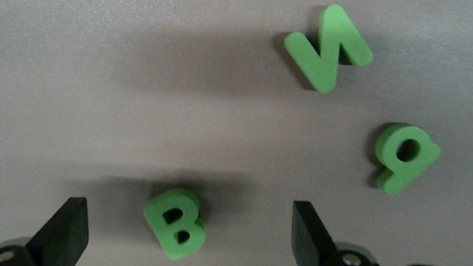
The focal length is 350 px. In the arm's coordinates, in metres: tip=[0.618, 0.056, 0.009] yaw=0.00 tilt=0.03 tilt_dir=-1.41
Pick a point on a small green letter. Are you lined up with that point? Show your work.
Small green letter: at (172, 212)
Where the gripper would land: (190, 214)
Error right in the image ≈ -0.010 m
Error up in the image ≈ -0.001 m
Image right, in the arm's axes = (cos(yaw), sin(yaw)) = (cos(0.00), sin(0.00)) = (1.000, 0.000)
Image up, in the arm's axes = (-sin(yaw), cos(yaw)) = (0.000, 1.000)
Move = error right × image right + error up × image up = -0.010 × (1.000, 0.000) + (-0.001) × (0.000, 1.000) = (-0.010, -0.001) m
Goal = tip + move = (0.618, 0.056) + (-0.010, -0.001) = (0.608, 0.055) m
Length of the move = √((-0.010)² + (-0.001)²) = 0.010 m
Lined up (within 0.02 m)? 0.010 < 0.02, so yes
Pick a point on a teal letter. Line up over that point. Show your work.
Teal letter: at (338, 31)
Where the gripper would land: (190, 214)
Error right in the image ≈ 0.068 m
Error up in the image ≈ 0.086 m
Image right, in the arm's axes = (cos(yaw), sin(yaw)) = (cos(0.00), sin(0.00)) = (1.000, 0.000)
Image up, in the arm's axes = (-sin(yaw), cos(yaw)) = (0.000, 1.000)
Move = error right × image right + error up × image up = 0.068 × (1.000, 0.000) + 0.086 × (0.000, 1.000) = (0.068, 0.086) m
Goal = tip + move = (0.618, 0.056) + (0.068, 0.086) = (0.686, 0.142) m
Length of the move = √(0.068² + 0.086²) = 0.110 m
Lined up before the move (within 0.02 m)? 0.110 ≥ 0.02, so no
